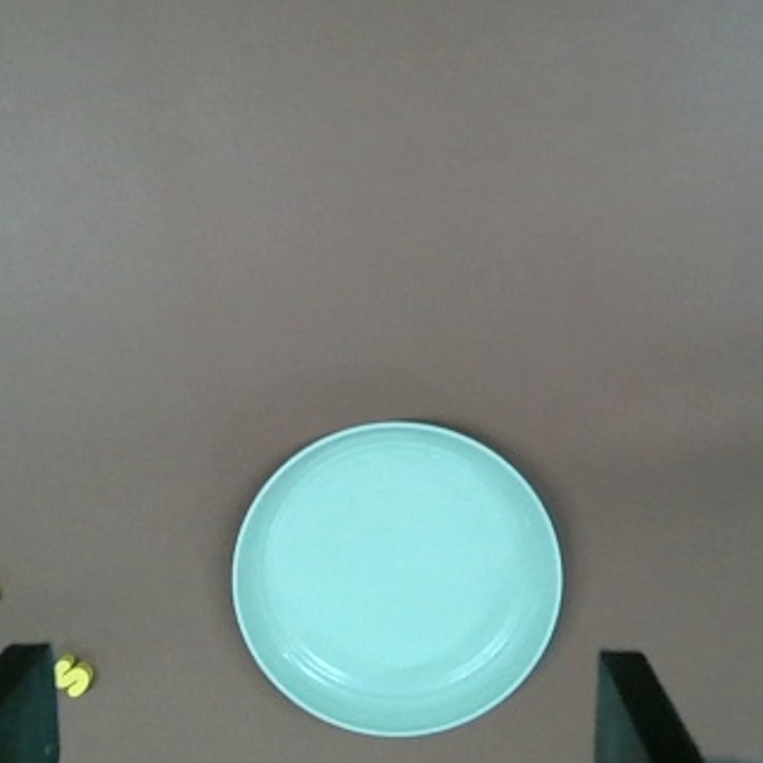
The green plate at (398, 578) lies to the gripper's right.
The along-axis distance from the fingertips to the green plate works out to 395 mm.
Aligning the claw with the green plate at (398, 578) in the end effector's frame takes 16 mm right and 138 mm down.
